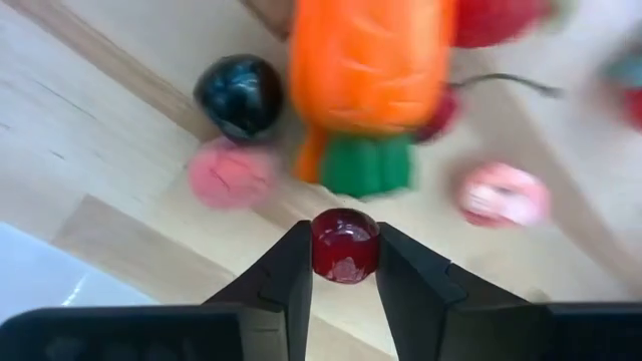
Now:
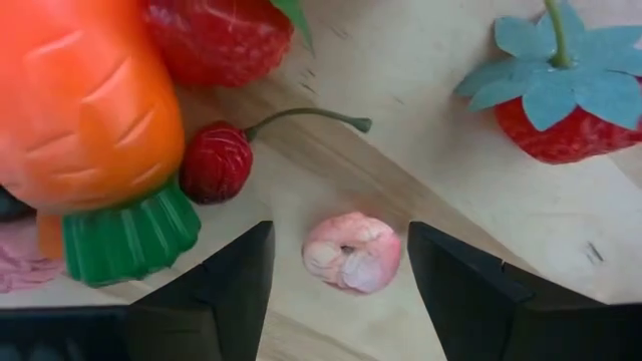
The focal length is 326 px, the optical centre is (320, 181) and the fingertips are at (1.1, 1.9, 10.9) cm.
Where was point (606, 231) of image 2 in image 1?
out of view
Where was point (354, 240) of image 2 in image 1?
[511, 185]
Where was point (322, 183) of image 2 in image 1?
[474, 138]
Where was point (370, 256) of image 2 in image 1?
[527, 197]
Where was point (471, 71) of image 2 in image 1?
[617, 59]
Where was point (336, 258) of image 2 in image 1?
[498, 197]
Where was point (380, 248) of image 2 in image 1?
[533, 192]
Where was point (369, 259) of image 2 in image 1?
[526, 200]
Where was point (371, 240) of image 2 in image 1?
[526, 185]
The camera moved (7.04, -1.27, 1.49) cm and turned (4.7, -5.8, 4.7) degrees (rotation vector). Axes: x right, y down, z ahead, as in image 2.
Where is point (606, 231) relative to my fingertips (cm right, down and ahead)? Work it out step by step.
Match in image 1: out of view, so can't triangulate
Depth by eye ≈ 12.0 cm
Right of the camera ≈ 10.7 cm
Down from the camera ≈ 1.8 cm
Offset = (right, down, depth) - fingertips = (10.7, 1.8, 12.0) - (1.1, 1.9, 10.9) = (9.6, -0.1, 1.1) cm
Is that point where the fingertips would close? no
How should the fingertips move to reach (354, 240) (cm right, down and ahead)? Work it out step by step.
Match in image 1: (511, 185)
Lens distortion: small
Without the rotation = (511, 185) rotated by (-4.7, 5.8, -4.7) degrees = (560, 195)
Disparity in x = 560 - 354 = 206 px
Pixels from centre = 560 - 320 = 240 px
Depth = (focal length × move right - pixels from centre × move ahead) / disparity = (326 × 7.04 - 240 × 1.49) / 206 = (2295.04 - 357.6) / 206 = 1937.44 / 206 = 9.4 cm
Right of the camera = (x - centre x) × depth / focal length = (354 - 320) × 9.4 / 326 = 1.0 cm
Down from the camera = (y - centre y) × depth / focal length = (240 - 181) × 9.4 / 326 = 1.7 cm
Offset = (right, down, depth) - fingertips = (1.0, 1.7, 9.4) - (1.1, 1.9, 10.9) = (-0.1, -0.2, -1.5) cm
Is that point where the fingertips would close? yes
